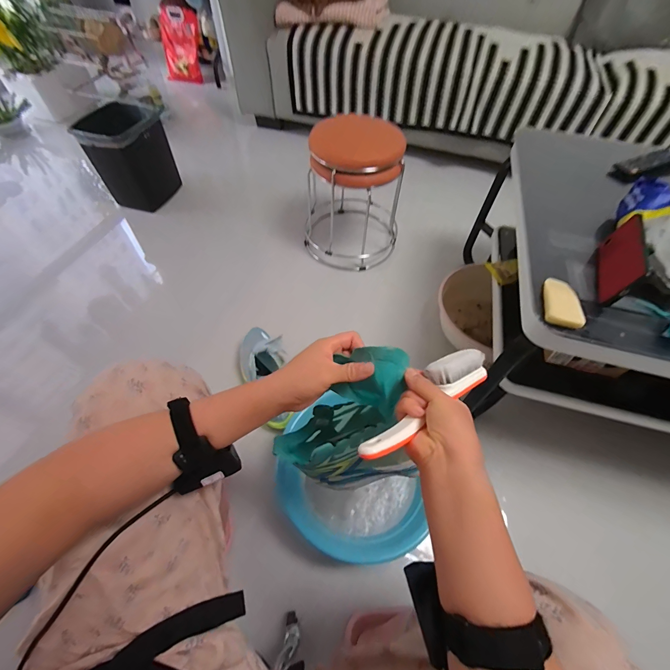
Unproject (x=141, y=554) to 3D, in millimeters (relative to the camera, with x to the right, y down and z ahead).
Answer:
(-215, 245, 360)

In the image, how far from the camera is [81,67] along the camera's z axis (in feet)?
4.524

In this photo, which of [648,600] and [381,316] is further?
[381,316]

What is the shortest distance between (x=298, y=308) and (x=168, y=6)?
185.8 centimetres

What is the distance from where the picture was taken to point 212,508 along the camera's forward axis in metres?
0.429

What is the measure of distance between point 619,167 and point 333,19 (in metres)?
1.234

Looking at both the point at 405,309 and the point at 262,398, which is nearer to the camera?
the point at 262,398

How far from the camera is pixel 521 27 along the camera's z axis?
1.413m

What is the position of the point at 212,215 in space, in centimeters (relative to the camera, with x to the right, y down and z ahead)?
(-54.8, -53.6, 145.1)

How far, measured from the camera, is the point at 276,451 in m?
0.502

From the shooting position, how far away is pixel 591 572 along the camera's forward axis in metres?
0.566

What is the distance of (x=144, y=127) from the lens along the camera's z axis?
1.110 m

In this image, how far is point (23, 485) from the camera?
0.270 m

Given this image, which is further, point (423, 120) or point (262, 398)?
point (423, 120)

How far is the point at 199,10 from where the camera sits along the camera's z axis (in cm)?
170.4

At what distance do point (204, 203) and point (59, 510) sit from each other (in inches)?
54.51

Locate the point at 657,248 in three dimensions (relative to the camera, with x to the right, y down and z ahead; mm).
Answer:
(469, -126, 470)

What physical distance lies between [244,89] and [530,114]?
126.3 cm

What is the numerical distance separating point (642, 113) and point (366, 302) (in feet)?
3.955

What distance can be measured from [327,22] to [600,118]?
1.119 metres

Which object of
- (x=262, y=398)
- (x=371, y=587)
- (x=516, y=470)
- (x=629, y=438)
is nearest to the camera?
(x=262, y=398)

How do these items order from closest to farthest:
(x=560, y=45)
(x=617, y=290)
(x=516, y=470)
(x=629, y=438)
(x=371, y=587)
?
(x=617, y=290) → (x=371, y=587) → (x=516, y=470) → (x=629, y=438) → (x=560, y=45)

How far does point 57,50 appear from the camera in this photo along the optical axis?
4.747 ft
